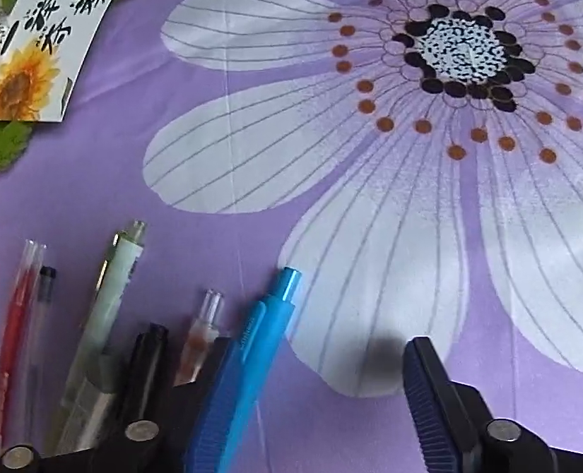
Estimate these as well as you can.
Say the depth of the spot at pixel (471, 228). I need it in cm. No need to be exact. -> 13 centimeters.
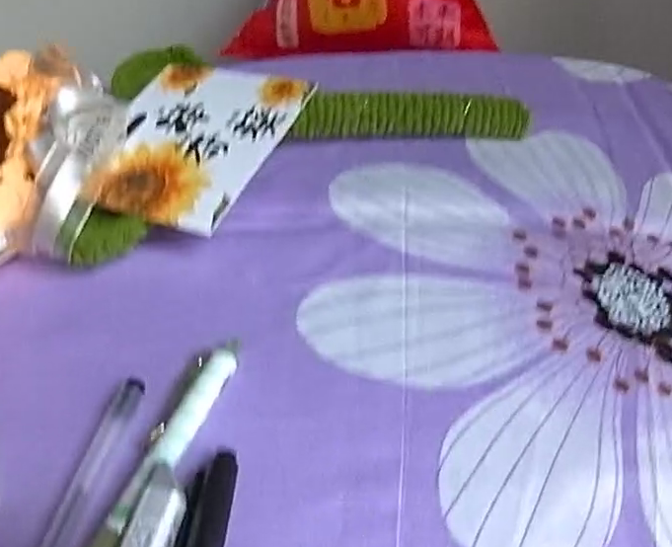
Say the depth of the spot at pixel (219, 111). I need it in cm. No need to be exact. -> 29 centimeters.
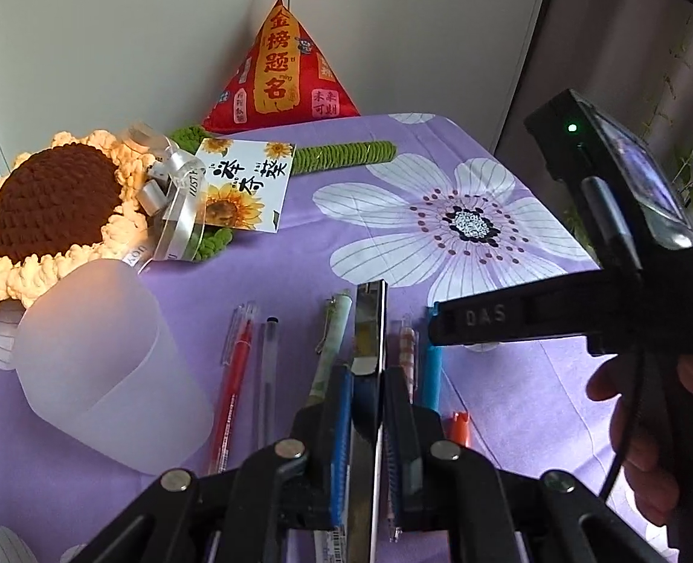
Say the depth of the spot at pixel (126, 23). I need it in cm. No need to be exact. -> 36 centimeters.
